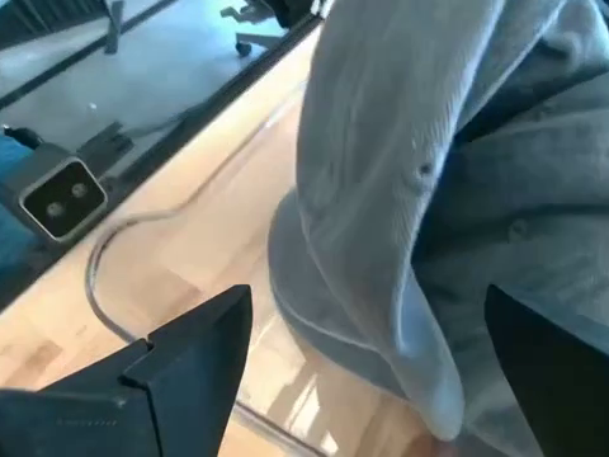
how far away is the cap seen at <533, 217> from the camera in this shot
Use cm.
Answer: 12.4cm from the camera.
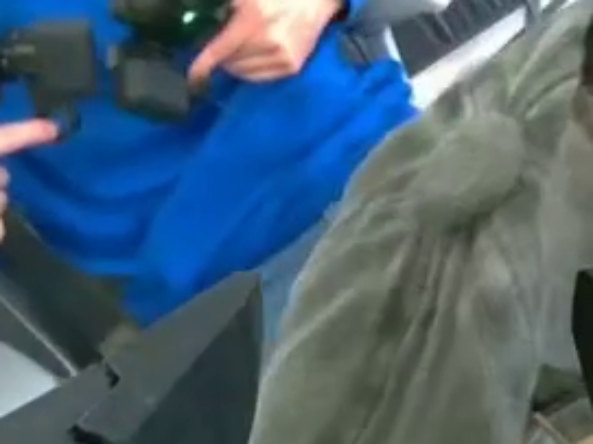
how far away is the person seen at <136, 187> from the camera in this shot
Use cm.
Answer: 72.9cm from the camera.
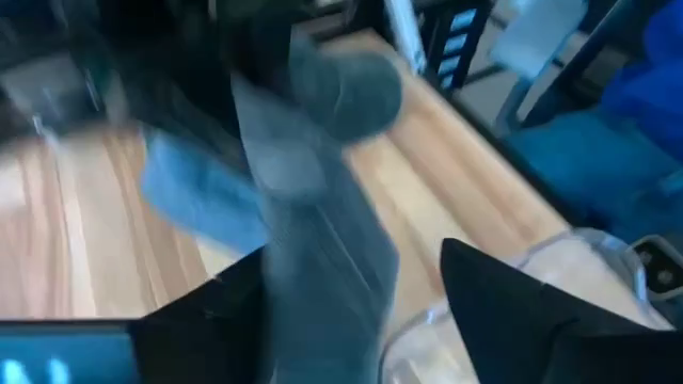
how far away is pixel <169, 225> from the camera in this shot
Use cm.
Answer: 32.2cm from the camera.
